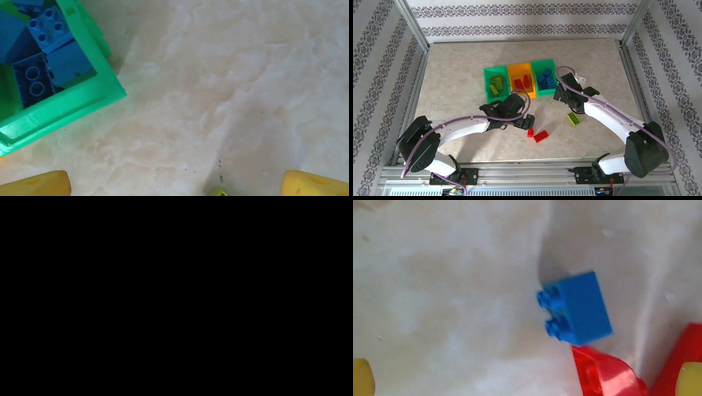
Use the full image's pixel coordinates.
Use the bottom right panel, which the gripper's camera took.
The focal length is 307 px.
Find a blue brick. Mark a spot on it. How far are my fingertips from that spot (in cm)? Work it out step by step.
Where the fingertips would meet: at (525, 376), depth ≈ 9.4 cm
Blue brick: at (576, 307), depth ≈ 14.1 cm
Forward = object depth - fingertip depth = 14.1 - 9.4 = 4.7 cm
Right of the fingertips ≈ 2.4 cm
Down from the fingertips ≈ -1.5 cm
Total distance = √(forward² + right² + down²) = √(4.7² + 2.4² + (-1.5)²) = 5.5 cm
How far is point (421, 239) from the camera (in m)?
0.162
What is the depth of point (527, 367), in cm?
16.6
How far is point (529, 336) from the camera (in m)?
0.167
